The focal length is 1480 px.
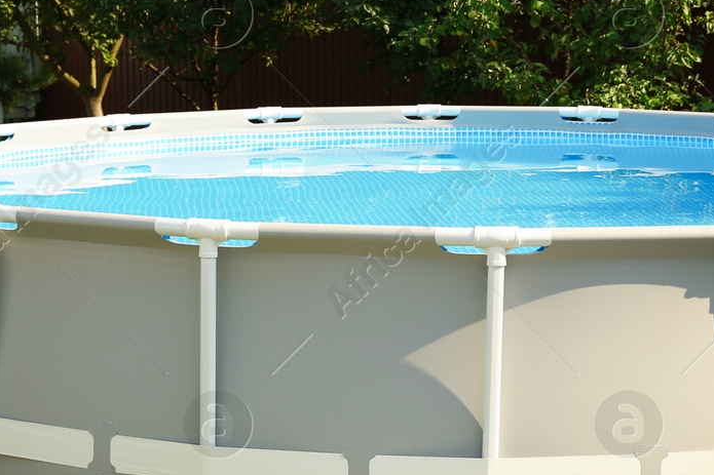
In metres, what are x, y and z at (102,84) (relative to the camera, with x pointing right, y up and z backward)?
(-2.99, 1.80, -17.56)

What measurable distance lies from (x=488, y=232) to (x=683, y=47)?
7.86 meters

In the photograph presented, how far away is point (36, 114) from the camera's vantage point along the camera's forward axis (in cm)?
1892

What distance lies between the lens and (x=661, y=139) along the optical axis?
9825mm

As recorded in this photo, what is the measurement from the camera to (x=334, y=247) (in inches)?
192

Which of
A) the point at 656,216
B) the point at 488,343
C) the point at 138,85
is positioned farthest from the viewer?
the point at 138,85

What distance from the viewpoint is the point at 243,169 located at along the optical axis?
31.8 feet

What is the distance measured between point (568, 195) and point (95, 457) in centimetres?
442

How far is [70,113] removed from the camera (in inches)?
755

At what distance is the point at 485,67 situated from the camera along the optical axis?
12.2 m

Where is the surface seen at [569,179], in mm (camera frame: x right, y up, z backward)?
(1395, 384, -9669)

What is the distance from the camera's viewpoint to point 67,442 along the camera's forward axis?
532 centimetres

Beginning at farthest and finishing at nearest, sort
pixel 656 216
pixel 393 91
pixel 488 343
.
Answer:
pixel 393 91, pixel 656 216, pixel 488 343

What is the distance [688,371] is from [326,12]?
9844 millimetres

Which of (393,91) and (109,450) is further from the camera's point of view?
(393,91)

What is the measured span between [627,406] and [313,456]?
1073 mm

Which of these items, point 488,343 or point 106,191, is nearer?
point 488,343

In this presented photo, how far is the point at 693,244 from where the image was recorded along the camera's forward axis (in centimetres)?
492

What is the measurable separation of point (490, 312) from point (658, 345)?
60 cm

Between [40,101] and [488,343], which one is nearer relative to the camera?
[488,343]

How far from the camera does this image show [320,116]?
1008 cm

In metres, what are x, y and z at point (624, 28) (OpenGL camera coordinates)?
(2.15, 1.69, -11.83)

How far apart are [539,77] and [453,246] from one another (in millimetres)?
7512
